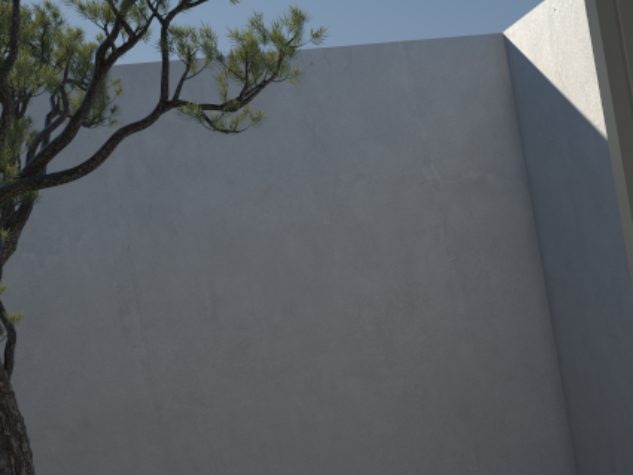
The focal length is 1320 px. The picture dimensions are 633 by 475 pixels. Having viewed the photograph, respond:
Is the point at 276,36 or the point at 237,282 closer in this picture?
the point at 276,36

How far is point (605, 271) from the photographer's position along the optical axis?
6.81 m

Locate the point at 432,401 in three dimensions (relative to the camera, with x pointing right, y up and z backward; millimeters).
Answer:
(646, -912, -7294)

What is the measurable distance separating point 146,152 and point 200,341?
1.03m

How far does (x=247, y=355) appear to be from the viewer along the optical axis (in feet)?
23.2

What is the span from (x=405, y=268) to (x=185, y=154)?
1.35 m

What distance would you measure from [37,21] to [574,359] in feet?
13.0

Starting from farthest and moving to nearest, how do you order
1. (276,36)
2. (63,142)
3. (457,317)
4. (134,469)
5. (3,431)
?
(457,317)
(134,469)
(3,431)
(63,142)
(276,36)

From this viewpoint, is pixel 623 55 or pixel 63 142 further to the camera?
pixel 63 142

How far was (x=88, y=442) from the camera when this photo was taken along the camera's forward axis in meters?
6.82

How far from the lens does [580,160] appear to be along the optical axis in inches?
273

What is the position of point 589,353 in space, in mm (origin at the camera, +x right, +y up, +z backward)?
(1492, -631, -7107)

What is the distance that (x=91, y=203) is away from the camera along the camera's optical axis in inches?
276

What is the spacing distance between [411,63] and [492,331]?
1.58 meters

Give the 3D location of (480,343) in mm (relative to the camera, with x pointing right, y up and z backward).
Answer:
(927, -596, -7410)

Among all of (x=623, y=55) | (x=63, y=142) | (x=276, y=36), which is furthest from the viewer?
(x=63, y=142)

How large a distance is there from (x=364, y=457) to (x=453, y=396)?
622 millimetres

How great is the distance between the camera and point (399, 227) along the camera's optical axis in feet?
24.2

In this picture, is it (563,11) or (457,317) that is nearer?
(563,11)

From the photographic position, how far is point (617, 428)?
6884 millimetres

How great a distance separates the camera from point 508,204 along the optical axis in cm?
757

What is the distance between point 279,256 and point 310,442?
1.02m

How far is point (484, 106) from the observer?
7.62 meters
